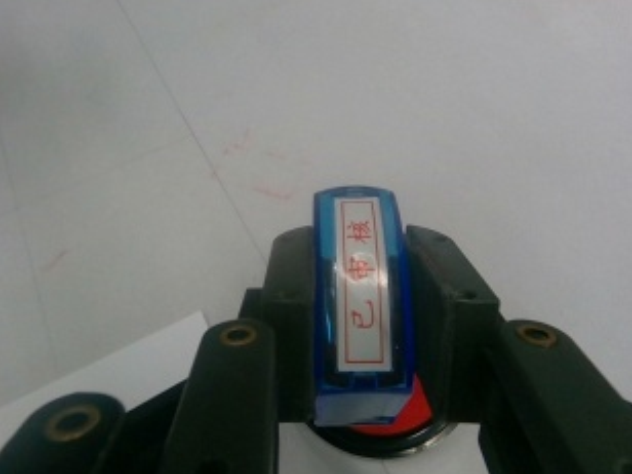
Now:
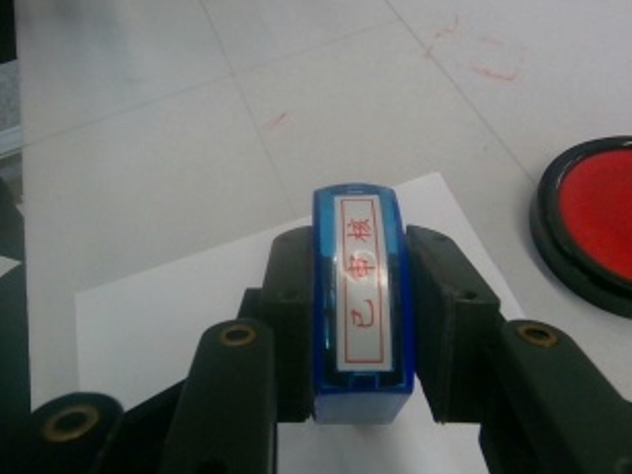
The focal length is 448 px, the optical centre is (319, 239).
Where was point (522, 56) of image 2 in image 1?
[301, 171]
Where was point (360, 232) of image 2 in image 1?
moved
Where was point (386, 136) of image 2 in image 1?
[161, 271]
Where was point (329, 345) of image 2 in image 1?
moved
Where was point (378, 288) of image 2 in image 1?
moved
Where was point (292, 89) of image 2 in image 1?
[75, 221]
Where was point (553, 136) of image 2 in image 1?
hidden
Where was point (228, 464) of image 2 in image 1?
on the gripper
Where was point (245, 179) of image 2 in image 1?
[12, 333]
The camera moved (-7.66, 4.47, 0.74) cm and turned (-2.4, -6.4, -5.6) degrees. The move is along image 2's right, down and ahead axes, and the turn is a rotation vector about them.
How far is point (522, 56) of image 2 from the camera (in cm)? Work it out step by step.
In image 1: (301, 171)
Lens distortion: small
With the camera's turn undone = (301, 171) rotated by (2.4, 6.4, 5.6) degrees = (359, 152)
Shift in x = 359 - 522 = -163 px
Pixels from centre = 359 - 319 = 40 px
Depth = (focal length × move right - pixels from centre × move ahead) / shift = (448 × (-7.66) - 40 × 0.74) / (-163) = (-3431.68 - 29.6) / (-163) = -3461.28 / (-163) = 21.2 cm
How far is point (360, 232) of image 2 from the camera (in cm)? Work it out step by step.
In image 1: it moved, so can't triangulate
Depth ≈ 9.1 cm
